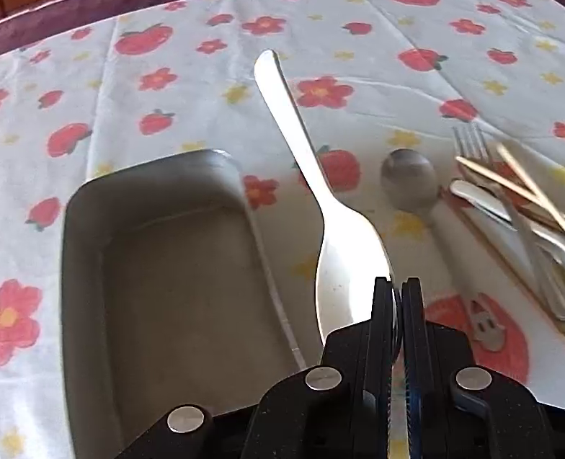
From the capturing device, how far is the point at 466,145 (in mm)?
349

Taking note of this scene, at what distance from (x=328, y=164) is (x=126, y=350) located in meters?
0.21

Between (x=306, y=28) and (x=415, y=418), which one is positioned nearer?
(x=415, y=418)

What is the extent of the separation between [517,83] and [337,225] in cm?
36.6

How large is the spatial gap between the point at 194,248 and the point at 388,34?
0.35m

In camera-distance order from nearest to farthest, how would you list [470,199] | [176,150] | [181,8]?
[470,199] → [176,150] → [181,8]

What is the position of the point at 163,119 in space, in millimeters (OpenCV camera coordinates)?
(-118, -102, 411)

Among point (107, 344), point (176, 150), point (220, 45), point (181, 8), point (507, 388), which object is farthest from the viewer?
point (181, 8)

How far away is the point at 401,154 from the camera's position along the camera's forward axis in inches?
12.80

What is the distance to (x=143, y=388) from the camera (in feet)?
0.82

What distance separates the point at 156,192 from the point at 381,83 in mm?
248

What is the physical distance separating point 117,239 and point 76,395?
13.6 cm

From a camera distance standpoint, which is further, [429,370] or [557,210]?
[557,210]

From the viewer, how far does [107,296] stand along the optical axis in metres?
0.29

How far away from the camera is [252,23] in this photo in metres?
0.52

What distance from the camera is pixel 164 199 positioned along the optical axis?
0.31m

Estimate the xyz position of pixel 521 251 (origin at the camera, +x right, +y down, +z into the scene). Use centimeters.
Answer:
(16.6, 1.8, 27.8)

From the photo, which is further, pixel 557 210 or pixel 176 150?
pixel 176 150

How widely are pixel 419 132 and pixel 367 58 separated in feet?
0.43

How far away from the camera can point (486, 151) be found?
1.122ft

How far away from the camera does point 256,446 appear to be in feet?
0.22

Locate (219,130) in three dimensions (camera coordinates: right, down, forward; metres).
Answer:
(-0.059, -0.086, 0.391)

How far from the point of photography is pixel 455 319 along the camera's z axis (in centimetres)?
25.6
